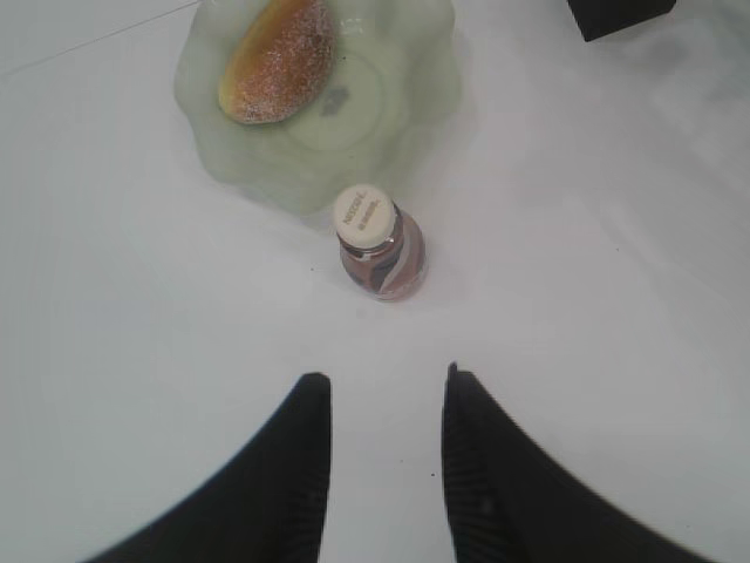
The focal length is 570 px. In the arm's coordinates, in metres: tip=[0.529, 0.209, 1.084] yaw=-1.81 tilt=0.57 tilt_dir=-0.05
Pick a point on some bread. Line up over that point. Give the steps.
Bread: pixel (279, 67)
Spot straight below the gripper: (429, 383)
Gap right in the image ≈ -0.107 m
Gap up in the image ≈ 0.230 m
Image right, in the arm's axes = (cos(yaw), sin(yaw)) = (cos(-1.81), sin(-1.81)) = (-0.237, -0.972)
Image up, in the arm's axes = (-sin(yaw), cos(yaw)) = (0.972, -0.237)
Move = gap right * image right + gap up * image up = -0.107 * (-0.237, -0.972) + 0.230 * (0.972, -0.237) = (0.249, 0.049) m
Target = tip + move = (0.529, 0.209) + (0.249, 0.049) = (0.778, 0.258) m
Distance to move = sqrt(0.249^2 + 0.049^2) = 0.254 m
Lined up before moving (within 0.02 m)? 0.254 >= 0.02, so no
